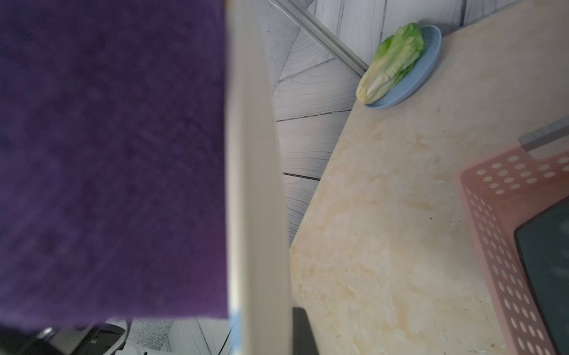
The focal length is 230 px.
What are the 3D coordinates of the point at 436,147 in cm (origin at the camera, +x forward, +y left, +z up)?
(42.7, -26.4, 4.9)

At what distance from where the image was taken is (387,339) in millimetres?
357

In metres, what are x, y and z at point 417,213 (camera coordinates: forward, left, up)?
(0.403, -0.222, -0.057)

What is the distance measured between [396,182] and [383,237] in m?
0.102

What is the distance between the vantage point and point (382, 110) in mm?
584

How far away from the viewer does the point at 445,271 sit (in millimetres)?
334

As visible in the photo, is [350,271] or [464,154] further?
[350,271]

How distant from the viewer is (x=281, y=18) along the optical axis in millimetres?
627

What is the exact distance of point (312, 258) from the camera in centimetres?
57.2

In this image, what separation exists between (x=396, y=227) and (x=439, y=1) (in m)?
0.431

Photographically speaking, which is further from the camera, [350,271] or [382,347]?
[350,271]

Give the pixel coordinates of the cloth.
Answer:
[84, 143]

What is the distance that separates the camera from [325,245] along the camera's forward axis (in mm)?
555

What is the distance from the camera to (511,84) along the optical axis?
372mm

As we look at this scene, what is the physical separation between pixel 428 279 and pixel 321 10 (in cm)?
61.8

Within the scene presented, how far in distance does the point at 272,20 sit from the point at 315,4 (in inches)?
4.57

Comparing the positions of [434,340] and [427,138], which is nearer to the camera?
[434,340]

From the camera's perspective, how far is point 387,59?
0.538 m

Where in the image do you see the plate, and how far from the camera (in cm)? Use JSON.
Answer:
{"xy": [425, 66], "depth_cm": 50.4}
